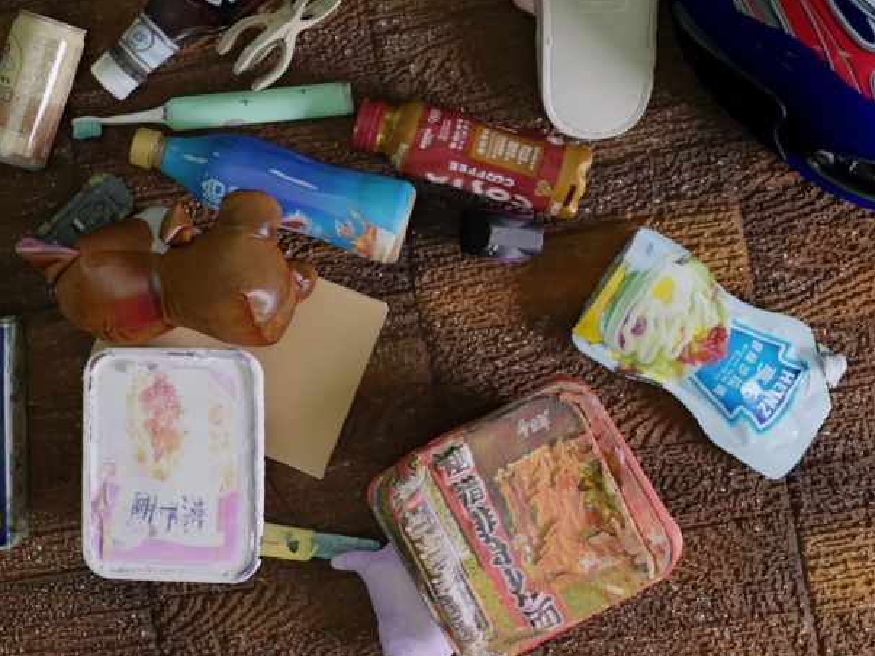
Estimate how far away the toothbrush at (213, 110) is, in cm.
103.9
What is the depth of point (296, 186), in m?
0.982
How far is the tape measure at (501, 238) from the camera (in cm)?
99.7
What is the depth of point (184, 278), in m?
0.923
